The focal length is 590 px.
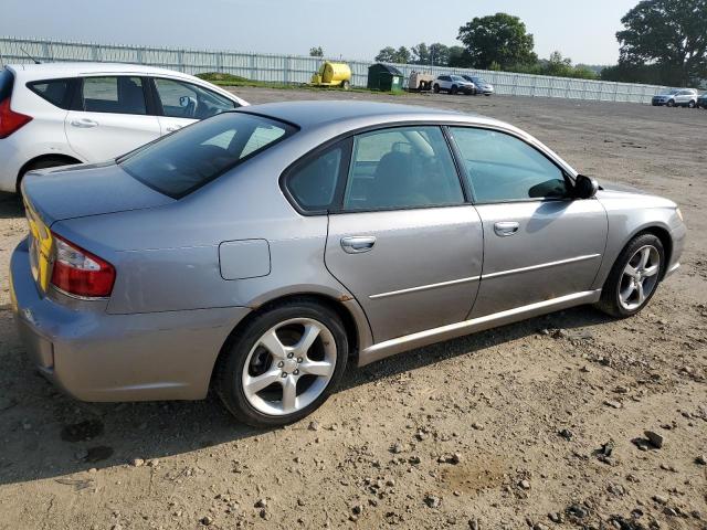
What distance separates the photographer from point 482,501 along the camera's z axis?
262 centimetres

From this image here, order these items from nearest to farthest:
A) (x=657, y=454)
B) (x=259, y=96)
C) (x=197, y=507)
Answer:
(x=197, y=507)
(x=657, y=454)
(x=259, y=96)

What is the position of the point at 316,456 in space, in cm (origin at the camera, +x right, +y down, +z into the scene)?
(-18, 92, 285)

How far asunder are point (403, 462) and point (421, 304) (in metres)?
0.88

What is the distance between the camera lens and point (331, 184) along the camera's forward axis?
3.01 m

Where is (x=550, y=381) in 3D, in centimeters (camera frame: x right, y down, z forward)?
(122, 72, 367)

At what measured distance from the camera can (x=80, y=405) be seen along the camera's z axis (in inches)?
122

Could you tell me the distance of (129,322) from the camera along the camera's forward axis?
8.20ft

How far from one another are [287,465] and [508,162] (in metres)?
2.33

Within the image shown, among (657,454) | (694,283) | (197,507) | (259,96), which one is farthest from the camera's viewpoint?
(259,96)

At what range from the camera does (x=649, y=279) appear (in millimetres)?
4730

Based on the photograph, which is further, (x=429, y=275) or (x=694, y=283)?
(x=694, y=283)

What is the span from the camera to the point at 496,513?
2553mm

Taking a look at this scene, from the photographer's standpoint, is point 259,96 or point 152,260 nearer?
point 152,260

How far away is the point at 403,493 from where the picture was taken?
2.64 meters

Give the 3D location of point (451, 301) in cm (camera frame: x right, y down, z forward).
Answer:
(57, 22, 346)

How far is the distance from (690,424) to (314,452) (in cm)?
210

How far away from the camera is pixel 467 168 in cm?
355

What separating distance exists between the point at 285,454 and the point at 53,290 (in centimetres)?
129

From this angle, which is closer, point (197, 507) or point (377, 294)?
point (197, 507)

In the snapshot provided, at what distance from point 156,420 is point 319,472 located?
0.92 m

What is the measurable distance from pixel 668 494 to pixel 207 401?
232 centimetres

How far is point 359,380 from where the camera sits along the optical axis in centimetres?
357
